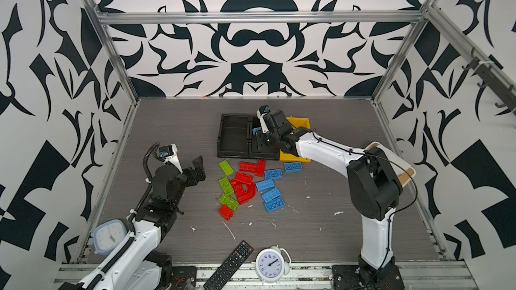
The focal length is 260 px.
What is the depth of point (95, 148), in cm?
97.5
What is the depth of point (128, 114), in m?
1.242
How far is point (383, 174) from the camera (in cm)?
54.0
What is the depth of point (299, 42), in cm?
106.9
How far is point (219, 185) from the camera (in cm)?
93.6
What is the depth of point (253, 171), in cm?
96.7
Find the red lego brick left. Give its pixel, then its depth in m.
(247, 167), 0.978 m
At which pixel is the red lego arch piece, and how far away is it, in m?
(245, 189), 0.933 m
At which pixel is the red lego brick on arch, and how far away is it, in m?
(241, 176), 0.934 m
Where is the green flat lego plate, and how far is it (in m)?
(224, 165), 0.998 m
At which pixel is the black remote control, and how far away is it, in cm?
(230, 267), 76.6 cm
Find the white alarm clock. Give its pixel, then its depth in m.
(272, 264), 0.757 m
